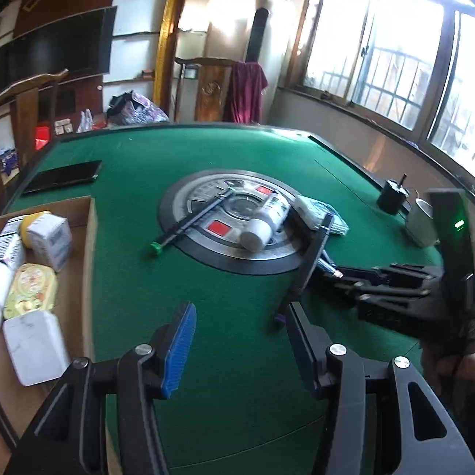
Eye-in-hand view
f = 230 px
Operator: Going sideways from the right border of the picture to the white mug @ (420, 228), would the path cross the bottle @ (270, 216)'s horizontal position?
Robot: no
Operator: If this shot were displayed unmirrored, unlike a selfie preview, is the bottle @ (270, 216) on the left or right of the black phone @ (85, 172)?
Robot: right
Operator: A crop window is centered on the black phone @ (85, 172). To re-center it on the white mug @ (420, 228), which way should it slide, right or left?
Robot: right
